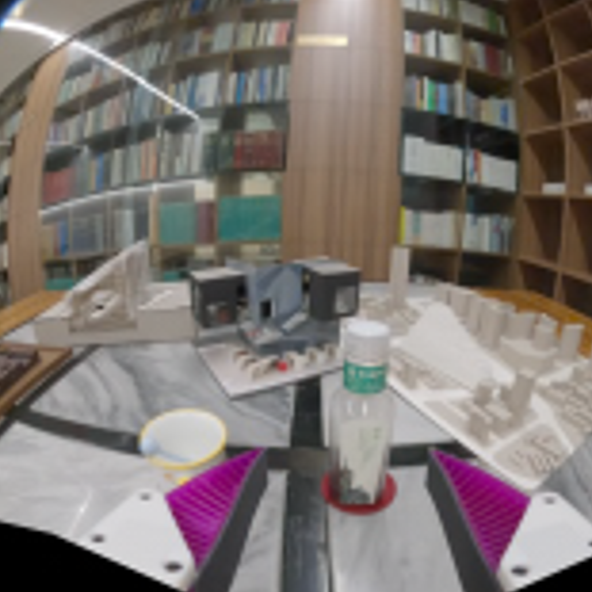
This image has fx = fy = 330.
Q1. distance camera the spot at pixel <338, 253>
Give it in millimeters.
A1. Approximately 2192 mm.

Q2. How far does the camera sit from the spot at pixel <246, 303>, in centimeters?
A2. Approximately 67.3 cm.

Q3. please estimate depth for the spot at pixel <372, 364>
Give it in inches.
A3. Approximately 10.8 in.

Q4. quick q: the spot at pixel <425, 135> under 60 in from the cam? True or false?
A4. False.

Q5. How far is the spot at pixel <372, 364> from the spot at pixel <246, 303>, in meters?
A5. Approximately 0.434 m.

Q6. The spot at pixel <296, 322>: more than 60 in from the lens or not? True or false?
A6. False.

